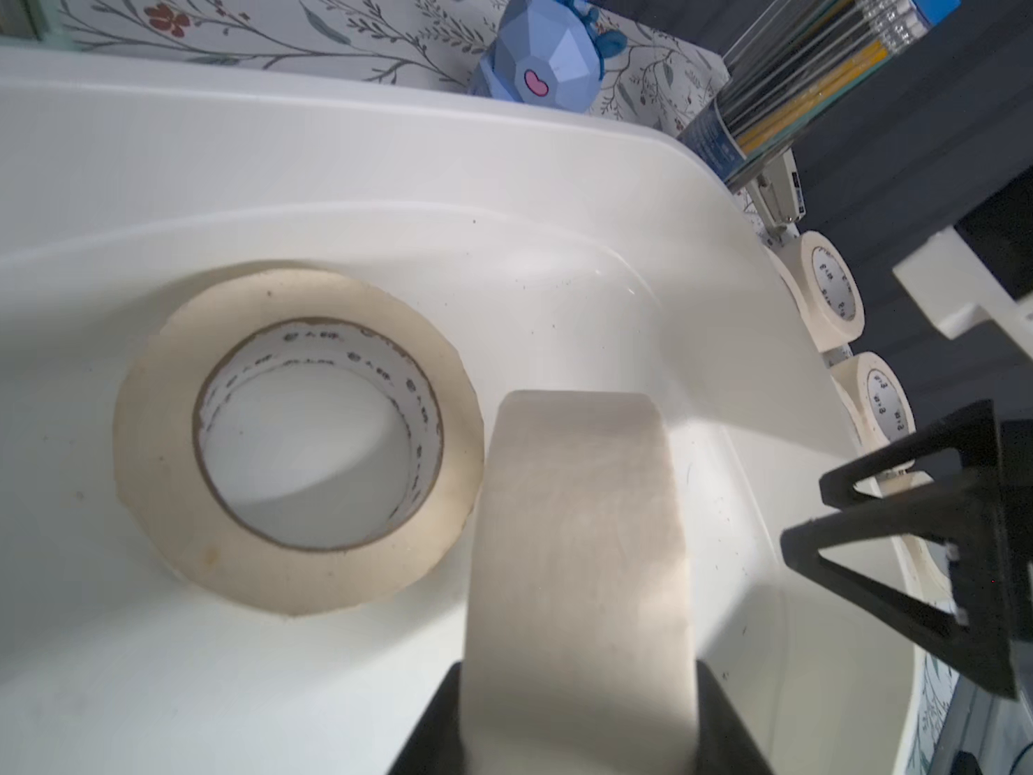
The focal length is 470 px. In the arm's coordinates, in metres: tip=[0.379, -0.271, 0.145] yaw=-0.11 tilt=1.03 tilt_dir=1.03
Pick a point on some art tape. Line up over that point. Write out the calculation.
Art tape: pixel (580, 705)
Where the gripper would land: (572, 682)
Offset right in the picture ~ -0.017 m
Offset up in the picture ~ 0.000 m
Picture right, in the arm's axes = (cos(yaw), sin(yaw)) = (cos(-0.11), sin(-0.11)) = (0.994, -0.110)
Picture up, in the arm's axes = (-sin(yaw), cos(yaw)) = (0.110, 0.994)
Move = offset right * picture right + offset up * picture up = -0.017 * (0.994, -0.110) + 0.000 * (0.110, 0.994) = (-0.017, 0.002) m
New position = tip + move = (0.379, -0.271) + (-0.017, 0.002) = (0.362, -0.269) m
Distance to move = sqrt((-0.017)**2 + 0.002**2) = 0.017 m
Lined up to begin with (within 0.02 m)? 0.017 < 0.02, so yes
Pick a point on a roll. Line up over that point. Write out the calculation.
Roll: pixel (268, 321)
Where the gripper would land: (572, 682)
Offset right in the picture ~ -0.071 m
Offset up in the picture ~ 0.104 m
Picture right, in the arm's axes = (cos(yaw), sin(yaw)) = (cos(-0.11), sin(-0.11)) = (0.994, -0.110)
Picture up, in the arm's axes = (-sin(yaw), cos(yaw)) = (0.110, 0.994)
Move = offset right * picture right + offset up * picture up = -0.071 * (0.994, -0.110) + 0.104 * (0.110, 0.994) = (-0.059, 0.111) m
New position = tip + move = (0.379, -0.271) + (-0.059, 0.111) = (0.320, -0.160) m
Distance to move = sqrt((-0.059)**2 + 0.111**2) = 0.126 m
Lined up to begin with (within 0.02 m)? 0.126 >= 0.02, so no
